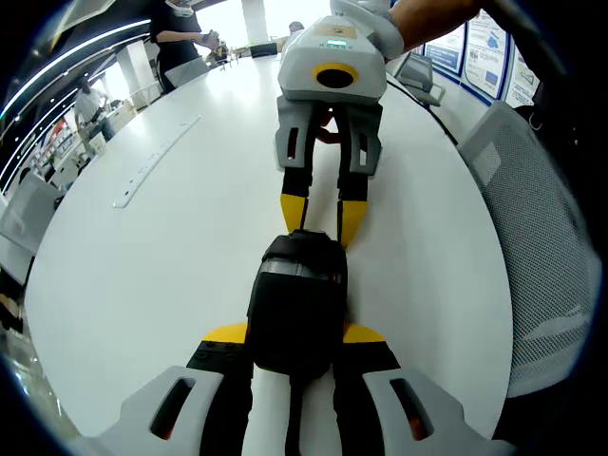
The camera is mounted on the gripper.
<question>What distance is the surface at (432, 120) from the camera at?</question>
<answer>Around 35.2 cm</answer>
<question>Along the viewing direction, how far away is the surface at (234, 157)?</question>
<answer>Around 27.7 cm</answer>
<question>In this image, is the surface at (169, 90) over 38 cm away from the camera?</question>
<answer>Yes</answer>
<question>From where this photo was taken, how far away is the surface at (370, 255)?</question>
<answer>Around 18.3 cm</answer>
